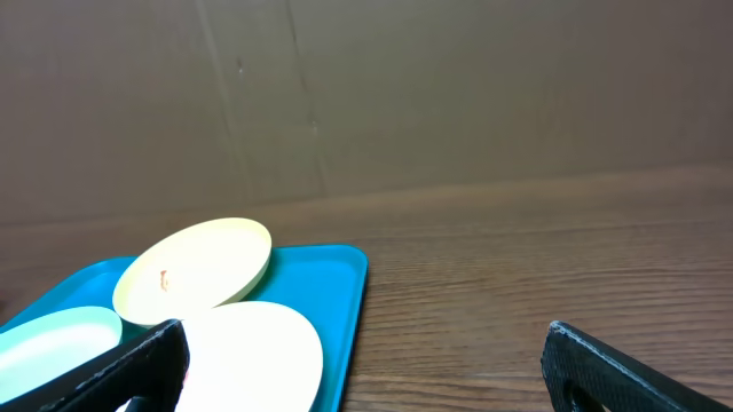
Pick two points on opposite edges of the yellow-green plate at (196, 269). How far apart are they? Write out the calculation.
Actual span ~ 18.4 cm
Edges: (113, 299), (272, 243)
Apparent span = sqrt((272 - 113)**2 + (299 - 243)**2) = 169 px
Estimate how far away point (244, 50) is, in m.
0.565
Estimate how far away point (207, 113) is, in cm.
61.7
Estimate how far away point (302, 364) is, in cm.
31.0
